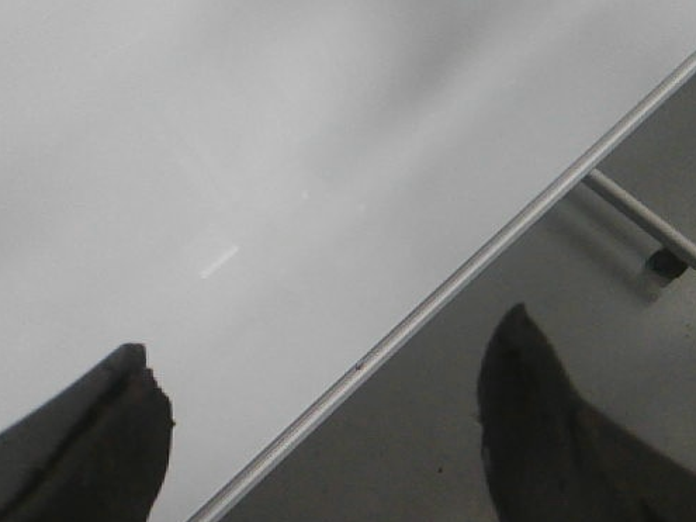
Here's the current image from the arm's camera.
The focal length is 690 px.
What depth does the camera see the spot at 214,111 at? It's about 327 mm away.
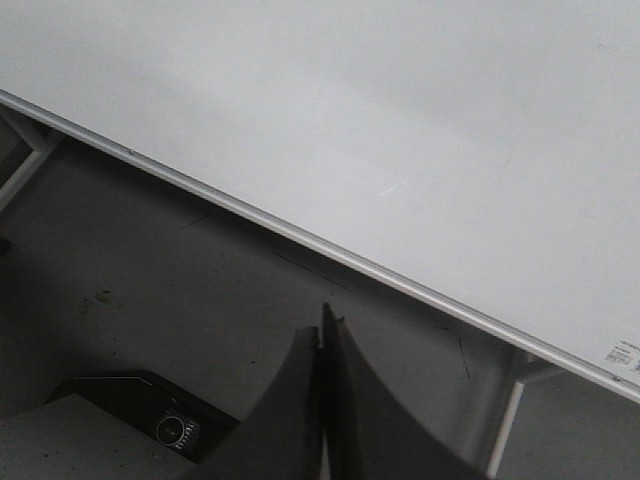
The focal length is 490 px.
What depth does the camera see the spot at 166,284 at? It's about 1201 mm away.
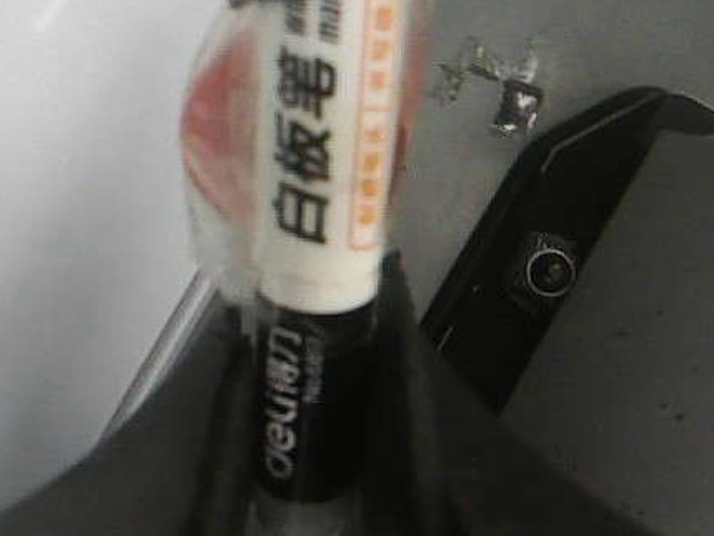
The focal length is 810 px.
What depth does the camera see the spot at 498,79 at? It's about 1057 mm away.
